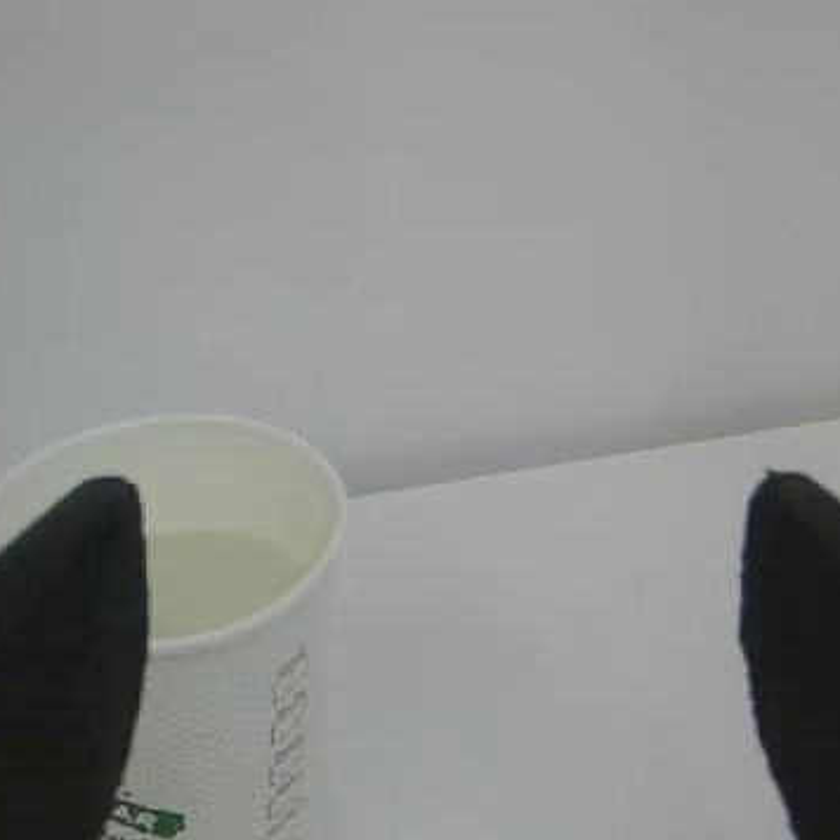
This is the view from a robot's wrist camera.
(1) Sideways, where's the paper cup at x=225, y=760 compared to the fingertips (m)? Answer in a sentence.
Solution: In the left-right direction, the paper cup at x=225, y=760 is displaced from the claw by 0.046 m to the left.
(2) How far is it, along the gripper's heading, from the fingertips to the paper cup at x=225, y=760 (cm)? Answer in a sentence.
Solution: Counting only the direction the gripper points, the paper cup at x=225, y=760 is ahead of the jaw tips by 9.6 cm.
